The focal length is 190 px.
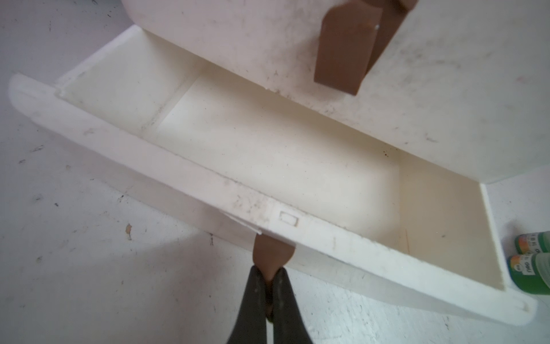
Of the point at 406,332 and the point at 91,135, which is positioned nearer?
the point at 91,135

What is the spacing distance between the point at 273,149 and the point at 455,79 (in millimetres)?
133

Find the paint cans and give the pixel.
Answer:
(530, 268)

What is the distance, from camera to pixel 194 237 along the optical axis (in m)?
0.14

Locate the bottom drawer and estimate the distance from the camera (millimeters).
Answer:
[282,154], 187 millimeters

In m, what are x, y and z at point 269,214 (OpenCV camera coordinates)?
(-0.002, 0.018, 0.083)

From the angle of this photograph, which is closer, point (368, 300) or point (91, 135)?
point (91, 135)

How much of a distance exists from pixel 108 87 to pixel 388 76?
14.8 centimetres

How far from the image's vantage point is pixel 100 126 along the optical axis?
0.08m

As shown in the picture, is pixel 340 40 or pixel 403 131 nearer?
pixel 340 40

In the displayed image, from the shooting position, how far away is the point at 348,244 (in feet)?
0.28

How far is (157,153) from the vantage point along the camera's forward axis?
0.08 metres

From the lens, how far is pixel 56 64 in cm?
17.5

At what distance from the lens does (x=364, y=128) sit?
11.1 cm

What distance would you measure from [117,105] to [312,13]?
127 millimetres

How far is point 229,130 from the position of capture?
0.18 metres

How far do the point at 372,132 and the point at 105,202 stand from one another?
0.19 m

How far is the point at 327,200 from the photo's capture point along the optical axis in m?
0.18

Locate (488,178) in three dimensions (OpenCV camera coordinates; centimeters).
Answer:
(12.8, 0.5, 11.4)
